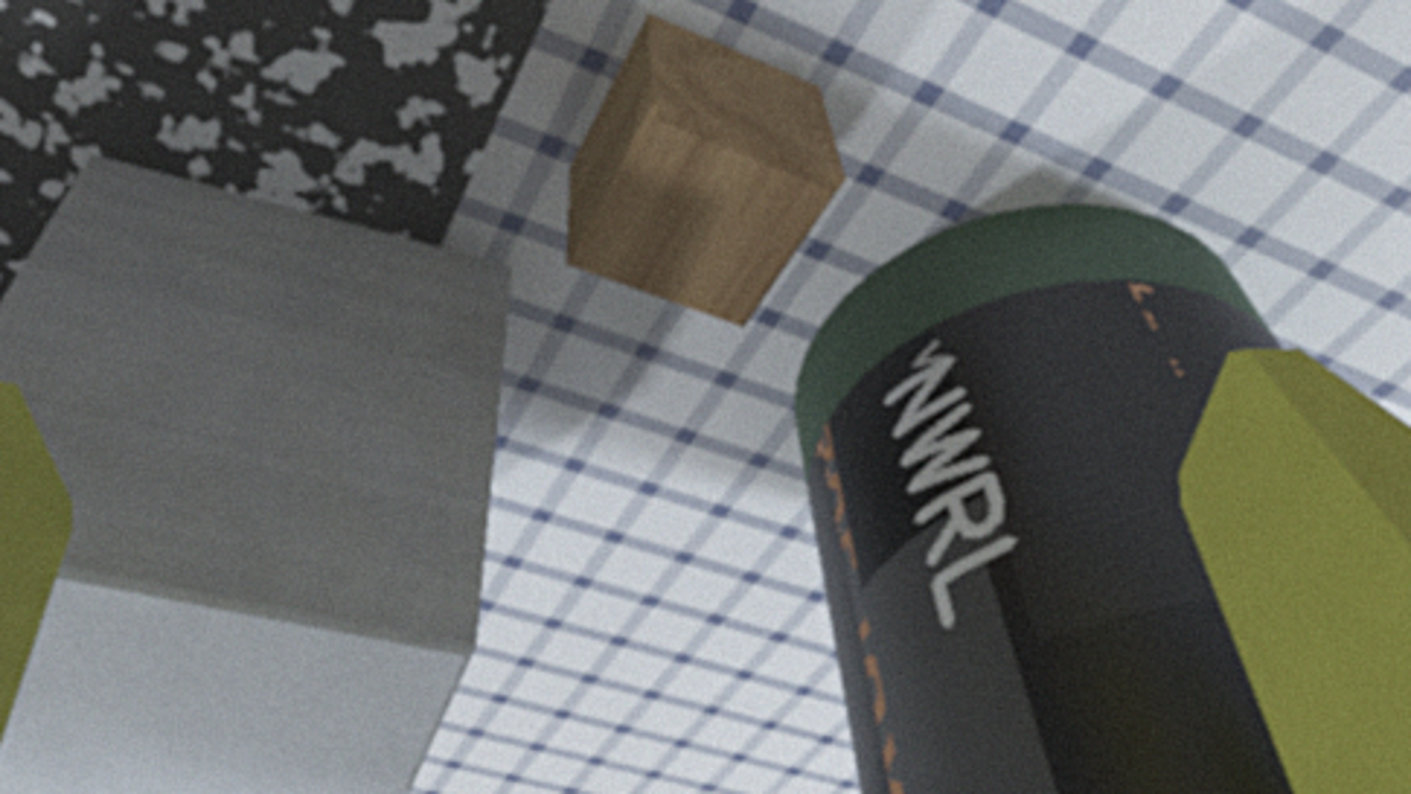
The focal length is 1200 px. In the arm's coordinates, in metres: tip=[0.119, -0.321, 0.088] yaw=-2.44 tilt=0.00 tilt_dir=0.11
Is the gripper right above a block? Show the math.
Block: at (699, 173)
Spot straight below the gripper: (616, 64)
Error right in the image ~ 0.008 m
Error up in the image ~ -0.001 m
Image right, in the arm's axes = (cos(yaw), sin(yaw)) = (cos(-2.44), sin(-2.44)) = (-0.764, -0.645)
Image up, in the arm's axes = (-sin(yaw), cos(yaw)) = (0.645, -0.764)
Move = error right * image right + error up * image up = 0.008 * (-0.764, -0.645) + (-0.001) * (0.645, -0.764) = (-0.007, -0.004) m
Target = tip + move = (0.119, -0.321) + (-0.007, -0.004) = (0.112, -0.325) m
Length of the move = sqrt((-0.007)**2 + (-0.004)**2) = 0.008 m
Lined up (within 0.02 m)? 0.008 < 0.02, so yes
